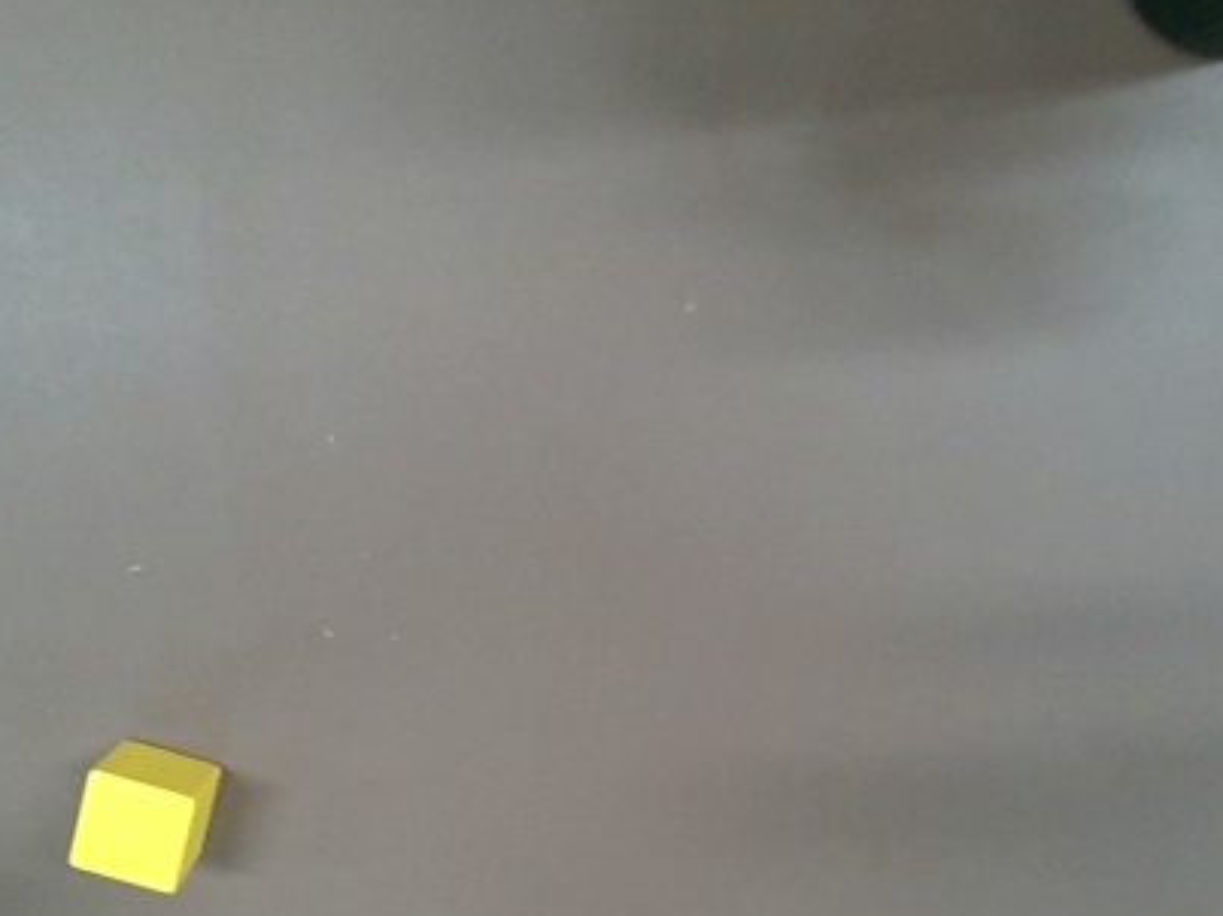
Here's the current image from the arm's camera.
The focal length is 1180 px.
**Is the width of the yellow block seen at [150, 796] larger than 2 cm?**
yes

**Which lateral direction should the yellow block seen at [150, 796] be displaced in so that it is horizontally centred in the frame, the camera remaining stationary?**
right

